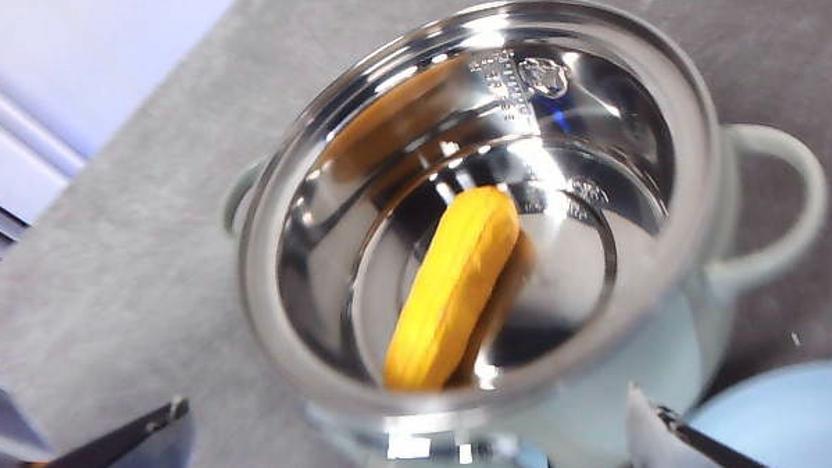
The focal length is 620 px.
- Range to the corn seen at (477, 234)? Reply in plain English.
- About 33.4 cm from the camera.
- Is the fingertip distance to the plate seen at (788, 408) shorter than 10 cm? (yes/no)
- no
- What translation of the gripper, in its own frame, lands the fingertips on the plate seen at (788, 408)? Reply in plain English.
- It's 18.0 cm right, 8.8 cm down and 14.7 cm forward in the gripper's frame.
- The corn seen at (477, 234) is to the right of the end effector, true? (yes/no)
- yes
